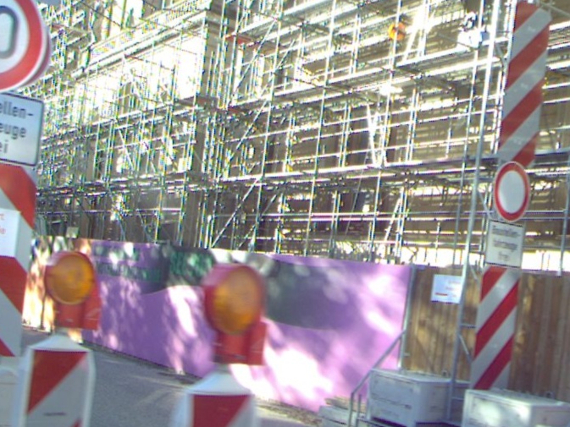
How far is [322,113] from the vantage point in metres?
19.5

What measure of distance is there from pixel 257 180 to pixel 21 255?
16.8 metres

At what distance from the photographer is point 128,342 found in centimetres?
1523

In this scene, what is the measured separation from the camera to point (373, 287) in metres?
10.3

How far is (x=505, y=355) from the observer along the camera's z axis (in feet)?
27.7

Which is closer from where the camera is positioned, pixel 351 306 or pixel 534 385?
pixel 534 385

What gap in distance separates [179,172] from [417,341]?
57.5ft

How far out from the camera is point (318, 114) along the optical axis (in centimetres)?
2281

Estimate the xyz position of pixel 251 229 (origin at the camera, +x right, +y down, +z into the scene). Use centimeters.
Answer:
(-96, 50, 2531)

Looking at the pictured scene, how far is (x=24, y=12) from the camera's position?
4400mm

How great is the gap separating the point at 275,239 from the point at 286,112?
3637mm

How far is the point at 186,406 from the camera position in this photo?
32.9 ft

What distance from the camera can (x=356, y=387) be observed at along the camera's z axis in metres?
10.3

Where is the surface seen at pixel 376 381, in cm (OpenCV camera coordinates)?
(101, 178, 902)

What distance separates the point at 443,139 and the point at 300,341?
9.84 m

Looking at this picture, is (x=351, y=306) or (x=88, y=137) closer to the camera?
(x=351, y=306)

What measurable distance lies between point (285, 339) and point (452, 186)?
8.41 m

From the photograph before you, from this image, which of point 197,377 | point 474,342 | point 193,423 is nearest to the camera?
point 474,342

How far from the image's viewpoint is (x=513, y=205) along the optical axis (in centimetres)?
845

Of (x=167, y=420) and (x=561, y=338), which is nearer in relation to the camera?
(x=561, y=338)

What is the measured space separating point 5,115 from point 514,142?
5179mm

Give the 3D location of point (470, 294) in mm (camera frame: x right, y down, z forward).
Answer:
(2059, 866, 9087)

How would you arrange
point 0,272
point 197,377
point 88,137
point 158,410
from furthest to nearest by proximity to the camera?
point 88,137 > point 197,377 > point 158,410 > point 0,272
